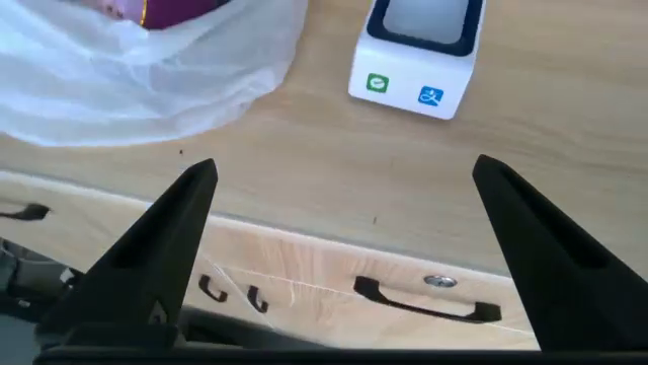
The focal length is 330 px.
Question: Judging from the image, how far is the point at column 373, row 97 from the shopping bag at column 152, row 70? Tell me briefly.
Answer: Just about 17.9 centimetres.

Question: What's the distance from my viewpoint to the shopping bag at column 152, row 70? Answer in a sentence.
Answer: It's 24.0 centimetres away.

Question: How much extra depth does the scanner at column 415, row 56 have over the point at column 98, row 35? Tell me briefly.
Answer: Roughly 4.8 centimetres farther from the camera.

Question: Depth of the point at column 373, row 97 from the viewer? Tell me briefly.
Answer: Around 30.2 centimetres.

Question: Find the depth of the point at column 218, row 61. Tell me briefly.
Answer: About 25.3 centimetres from the camera.

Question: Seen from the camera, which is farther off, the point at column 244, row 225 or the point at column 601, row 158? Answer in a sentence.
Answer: That's the point at column 601, row 158.

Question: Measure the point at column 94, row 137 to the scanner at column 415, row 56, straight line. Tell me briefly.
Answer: About 26.7 centimetres, straight-line.

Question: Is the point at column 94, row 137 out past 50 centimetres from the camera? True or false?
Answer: False

